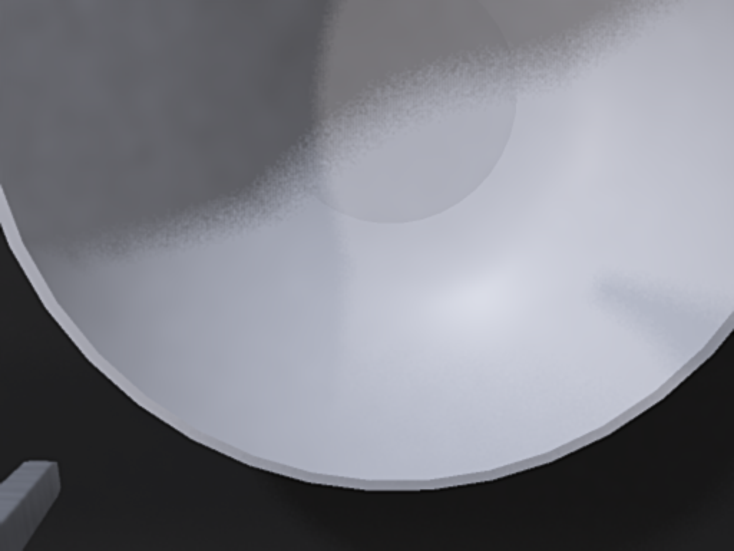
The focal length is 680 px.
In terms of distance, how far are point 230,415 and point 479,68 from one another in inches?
4.53

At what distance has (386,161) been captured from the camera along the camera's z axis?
199 mm

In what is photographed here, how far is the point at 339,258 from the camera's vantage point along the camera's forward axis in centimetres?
20.6

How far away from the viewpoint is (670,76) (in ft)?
0.562

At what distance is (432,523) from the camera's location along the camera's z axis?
0.821 ft

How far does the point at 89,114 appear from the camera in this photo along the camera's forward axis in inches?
6.49

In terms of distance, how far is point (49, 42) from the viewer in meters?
0.150

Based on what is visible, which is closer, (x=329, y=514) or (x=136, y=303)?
(x=136, y=303)

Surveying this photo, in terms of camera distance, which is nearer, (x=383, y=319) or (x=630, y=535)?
(x=383, y=319)

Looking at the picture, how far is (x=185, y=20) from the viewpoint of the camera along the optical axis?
0.175 m

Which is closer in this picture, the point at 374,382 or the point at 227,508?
the point at 374,382

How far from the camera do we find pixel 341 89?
19.1 cm

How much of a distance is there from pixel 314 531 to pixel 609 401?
0.131m

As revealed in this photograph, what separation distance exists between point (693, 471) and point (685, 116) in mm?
137

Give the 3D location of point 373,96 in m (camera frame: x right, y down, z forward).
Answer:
(0.002, -0.050, 0.192)

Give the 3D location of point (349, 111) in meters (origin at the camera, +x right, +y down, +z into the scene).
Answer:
(-0.005, -0.046, 0.193)

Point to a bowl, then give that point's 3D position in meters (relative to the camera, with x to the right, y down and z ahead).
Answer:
(377, 218), at (0.003, -0.017, 0.205)

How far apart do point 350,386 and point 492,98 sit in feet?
0.297
